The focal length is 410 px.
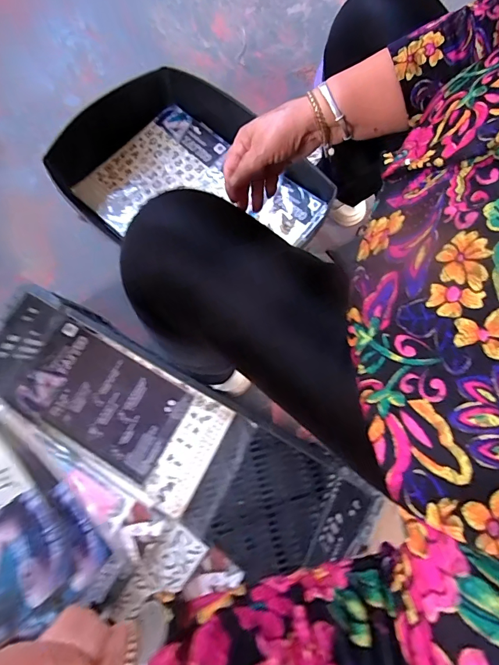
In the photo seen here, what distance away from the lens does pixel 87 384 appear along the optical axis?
787 millimetres

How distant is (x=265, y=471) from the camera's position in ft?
2.543

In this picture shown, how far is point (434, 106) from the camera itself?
275 millimetres

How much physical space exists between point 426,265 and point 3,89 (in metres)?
1.079

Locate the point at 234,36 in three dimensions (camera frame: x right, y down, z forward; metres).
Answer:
(-0.039, -0.746, 0.876)

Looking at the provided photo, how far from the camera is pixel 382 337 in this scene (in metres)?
0.249

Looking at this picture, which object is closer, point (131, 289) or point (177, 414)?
point (131, 289)

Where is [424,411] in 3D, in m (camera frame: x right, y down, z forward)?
(0.086, 0.034, 0.205)

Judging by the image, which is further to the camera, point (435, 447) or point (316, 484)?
point (316, 484)

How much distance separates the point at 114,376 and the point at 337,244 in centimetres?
49.7

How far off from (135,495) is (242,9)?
1120mm

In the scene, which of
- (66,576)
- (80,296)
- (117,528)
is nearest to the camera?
(66,576)

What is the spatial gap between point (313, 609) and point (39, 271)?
2.564 feet

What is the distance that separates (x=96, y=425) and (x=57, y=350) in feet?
0.505

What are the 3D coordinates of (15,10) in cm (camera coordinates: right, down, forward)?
(-56.4, -78.1, 85.6)

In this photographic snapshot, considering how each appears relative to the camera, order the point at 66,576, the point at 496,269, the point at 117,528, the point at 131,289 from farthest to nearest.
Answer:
1. the point at 117,528
2. the point at 131,289
3. the point at 66,576
4. the point at 496,269

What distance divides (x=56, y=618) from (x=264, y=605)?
122 millimetres

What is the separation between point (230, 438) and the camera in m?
0.770

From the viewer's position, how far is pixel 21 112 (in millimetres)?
871

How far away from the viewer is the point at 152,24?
925 millimetres

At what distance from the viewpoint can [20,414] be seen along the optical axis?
77.0cm

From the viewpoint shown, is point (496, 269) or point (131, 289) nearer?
point (496, 269)

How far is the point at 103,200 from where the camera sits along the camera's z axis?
763 millimetres
